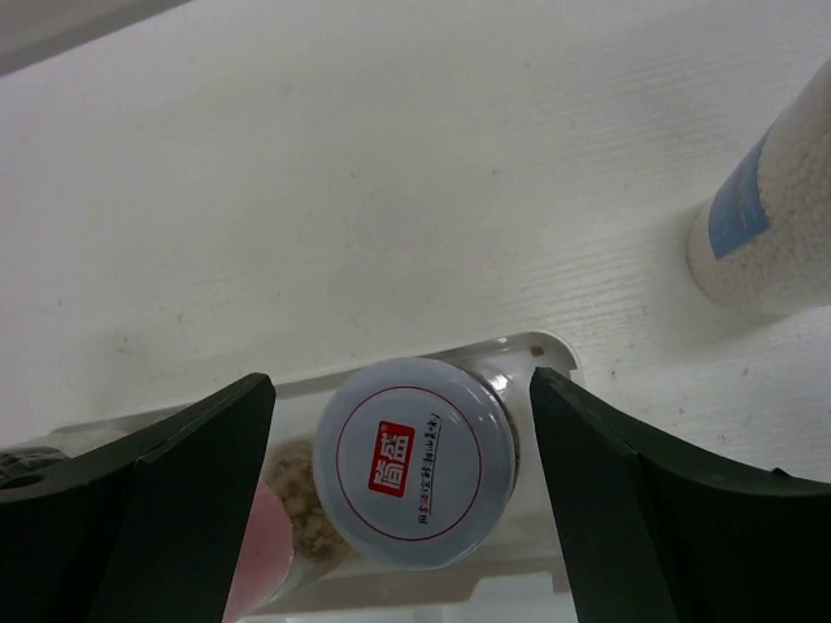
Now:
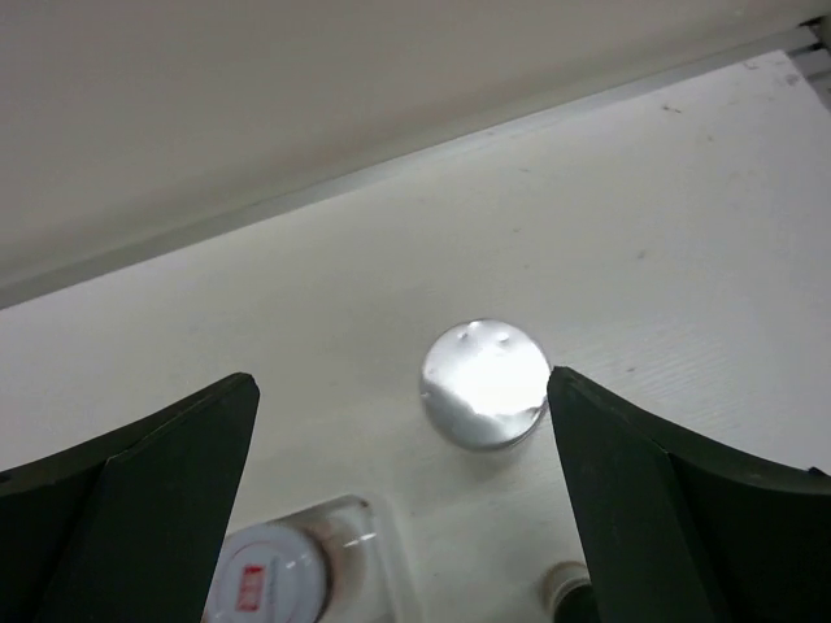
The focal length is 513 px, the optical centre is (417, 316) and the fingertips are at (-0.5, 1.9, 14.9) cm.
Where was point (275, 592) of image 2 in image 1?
[435, 457]
